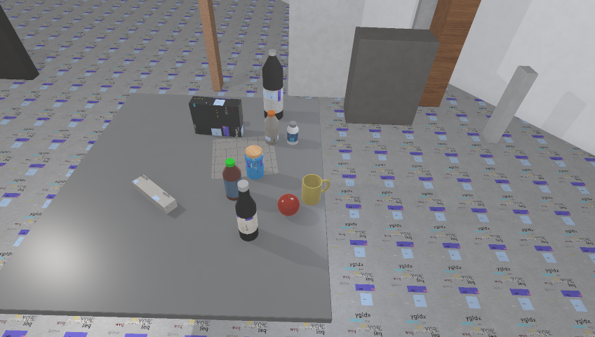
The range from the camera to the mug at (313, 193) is 4 ft.
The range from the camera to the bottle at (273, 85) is 4 ft.
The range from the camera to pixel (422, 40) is 7 ft.
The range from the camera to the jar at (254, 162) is 4 ft.
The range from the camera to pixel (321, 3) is 8 ft.
